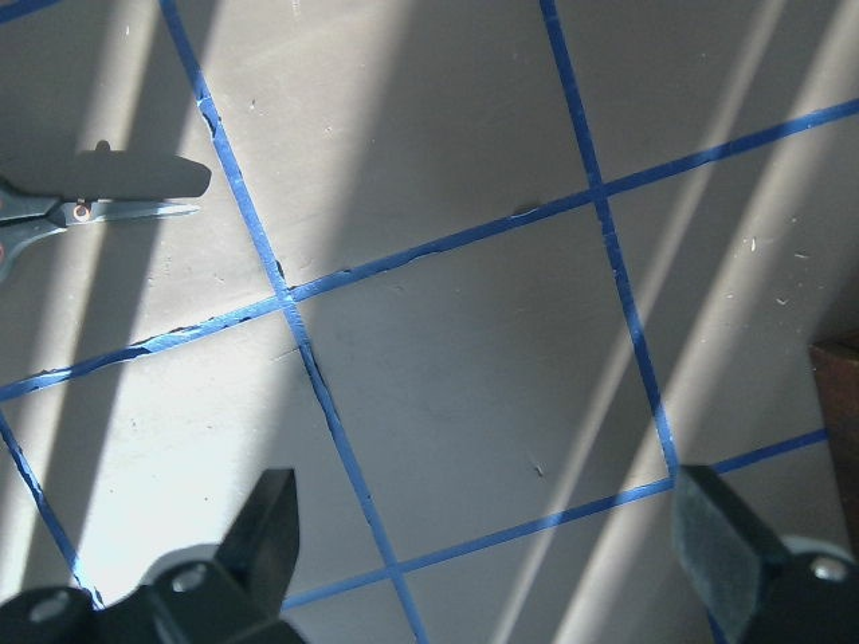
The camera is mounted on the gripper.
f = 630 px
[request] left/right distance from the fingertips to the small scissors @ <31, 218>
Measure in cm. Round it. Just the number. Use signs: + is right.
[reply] -30
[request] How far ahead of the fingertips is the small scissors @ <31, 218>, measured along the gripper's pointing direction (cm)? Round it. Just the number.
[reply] 28
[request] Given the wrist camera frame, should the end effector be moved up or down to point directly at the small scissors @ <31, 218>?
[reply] up
